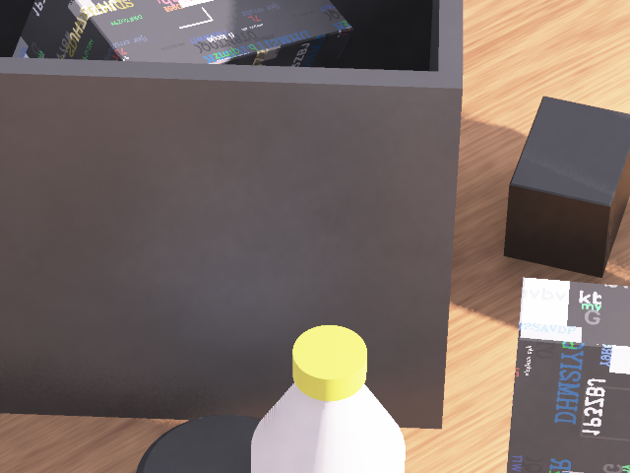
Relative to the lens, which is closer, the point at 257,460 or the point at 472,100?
the point at 257,460

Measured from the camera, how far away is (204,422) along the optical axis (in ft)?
4.369

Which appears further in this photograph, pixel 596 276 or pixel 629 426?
pixel 596 276

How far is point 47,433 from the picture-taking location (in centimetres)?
137.2

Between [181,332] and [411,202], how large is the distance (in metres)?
0.138

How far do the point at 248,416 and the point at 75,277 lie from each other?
0.106 m

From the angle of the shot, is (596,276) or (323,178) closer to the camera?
(323,178)

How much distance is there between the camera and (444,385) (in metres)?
1.355

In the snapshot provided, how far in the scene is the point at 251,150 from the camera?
1.253 m

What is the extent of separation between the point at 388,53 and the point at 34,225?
0.829 ft

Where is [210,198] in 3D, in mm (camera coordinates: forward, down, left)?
(1274, -17, 47)

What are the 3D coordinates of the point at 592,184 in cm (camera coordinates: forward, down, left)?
(142.5, -2.6, -13.9)

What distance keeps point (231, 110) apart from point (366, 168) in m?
0.067

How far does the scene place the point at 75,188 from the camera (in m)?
1.273

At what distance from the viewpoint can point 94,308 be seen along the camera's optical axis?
52.26 inches

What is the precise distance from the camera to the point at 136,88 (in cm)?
123.0

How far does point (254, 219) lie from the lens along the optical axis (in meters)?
1.282
